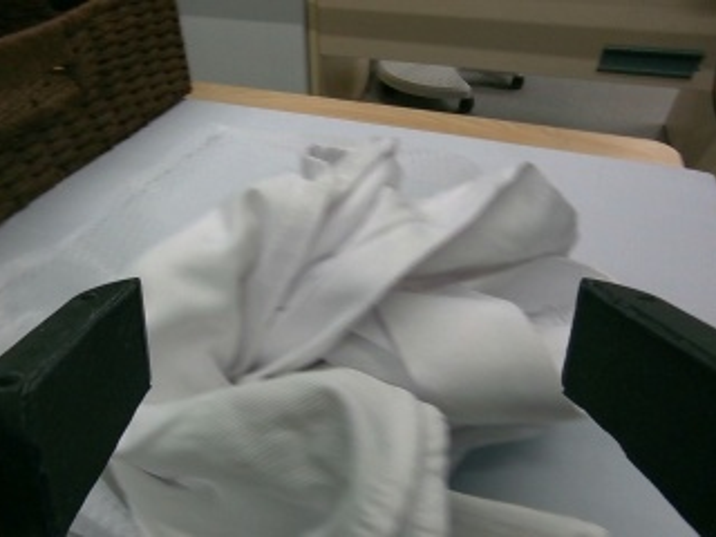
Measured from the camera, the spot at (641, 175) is 38.8 centimeters away.
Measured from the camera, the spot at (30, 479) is 5.8 centimeters away.
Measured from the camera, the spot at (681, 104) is 154.9 centimeters away.
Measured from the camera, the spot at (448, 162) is 38.3 centimeters away.
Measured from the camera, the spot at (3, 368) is 5.9 centimeters away.
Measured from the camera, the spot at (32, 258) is 29.6 centimeters away.
